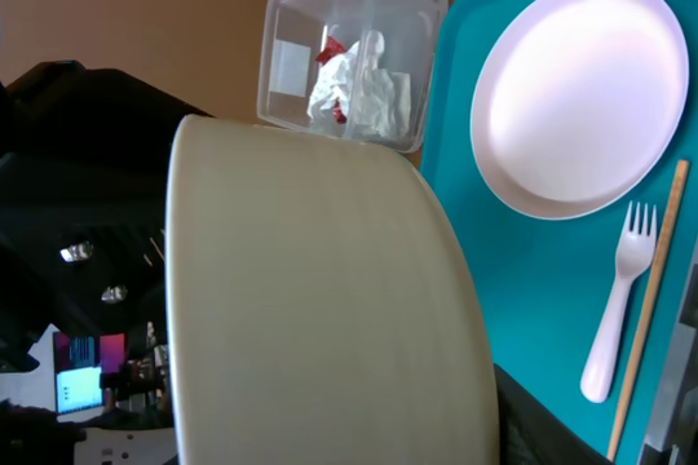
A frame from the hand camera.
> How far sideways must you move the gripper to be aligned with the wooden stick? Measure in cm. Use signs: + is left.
-19.0
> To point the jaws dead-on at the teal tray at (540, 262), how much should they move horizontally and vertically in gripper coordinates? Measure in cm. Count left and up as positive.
[-13.3, -10.9]
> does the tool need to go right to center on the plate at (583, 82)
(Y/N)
Y
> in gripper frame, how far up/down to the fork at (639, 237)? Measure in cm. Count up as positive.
-5.7
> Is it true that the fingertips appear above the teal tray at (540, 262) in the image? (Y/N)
N
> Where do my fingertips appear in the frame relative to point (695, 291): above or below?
below
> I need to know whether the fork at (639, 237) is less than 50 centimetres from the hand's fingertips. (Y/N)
Y
